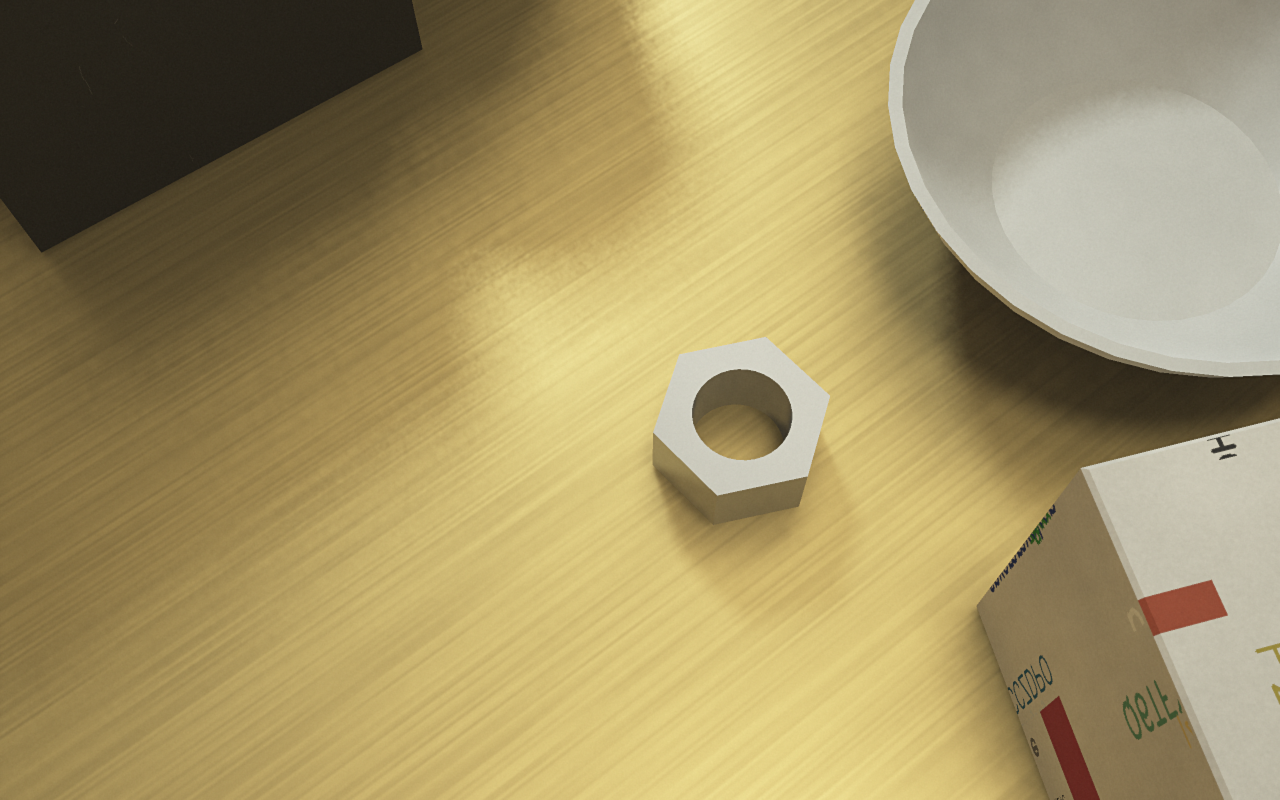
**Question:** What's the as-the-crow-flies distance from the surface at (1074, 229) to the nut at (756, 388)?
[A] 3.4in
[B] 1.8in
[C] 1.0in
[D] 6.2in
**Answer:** [A] 3.4in

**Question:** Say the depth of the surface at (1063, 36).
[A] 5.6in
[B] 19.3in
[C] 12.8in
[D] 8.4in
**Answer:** [C] 12.8in

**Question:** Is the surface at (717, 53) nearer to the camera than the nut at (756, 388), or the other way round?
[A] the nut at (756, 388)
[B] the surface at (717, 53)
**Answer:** [A] the nut at (756, 388)

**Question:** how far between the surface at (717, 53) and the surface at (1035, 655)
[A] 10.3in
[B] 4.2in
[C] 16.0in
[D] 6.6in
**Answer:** [D] 6.6in

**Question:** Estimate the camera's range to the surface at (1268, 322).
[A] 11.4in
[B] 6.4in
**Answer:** [A] 11.4in

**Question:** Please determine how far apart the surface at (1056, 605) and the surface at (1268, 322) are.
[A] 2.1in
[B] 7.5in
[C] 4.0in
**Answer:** [C] 4.0in

